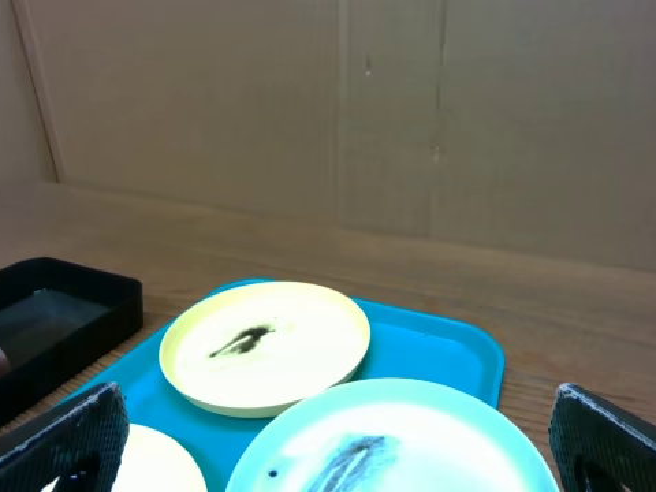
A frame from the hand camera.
Question: What depth would a depth sensor at the camera report for the point at (x=201, y=88)?
A. 197 mm
B. 1387 mm
C. 378 mm
D. 724 mm
Answer: D

Question: Measure the straight-line distance from the point at (x=77, y=418) to the point at (x=0, y=424).
A. 215 mm
B. 830 mm
C. 337 mm
D. 529 mm
Answer: C

Question: Between the point at (x=562, y=310) and the point at (x=294, y=362), which is further from where the shot was taken?
A. the point at (x=294, y=362)
B. the point at (x=562, y=310)
Answer: B

Question: Tell me how far into the scene the point at (x=371, y=194) sits, measured from the camera.
A. 1211 mm
B. 355 mm
C. 655 mm
Answer: C

Question: From the camera, how far is the point at (x=77, y=418)?
A. 18 mm
B. 79 mm
C. 38 mm
D. 166 mm
Answer: B

Question: Pick the farther one: the point at (x=592, y=194) or the point at (x=0, y=424).
A. the point at (x=592, y=194)
B. the point at (x=0, y=424)
Answer: A

Question: Based on this photo, what's the distance between the point at (x=592, y=194) and the point at (x=201, y=88)?
A. 326 mm
B. 594 mm
Answer: B

Question: In the actual world, the point at (x=371, y=194) is how far from the point at (x=562, y=310)?
A. 306 mm
B. 142 mm
Answer: A

